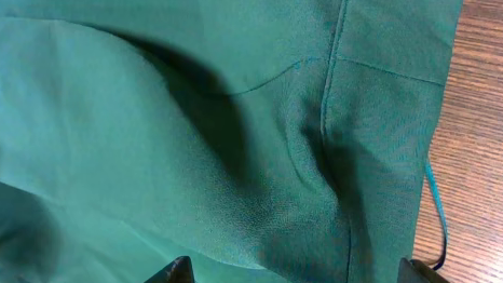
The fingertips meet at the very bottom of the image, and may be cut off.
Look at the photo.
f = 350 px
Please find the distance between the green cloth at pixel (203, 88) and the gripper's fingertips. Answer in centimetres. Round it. Approximately 14 cm.
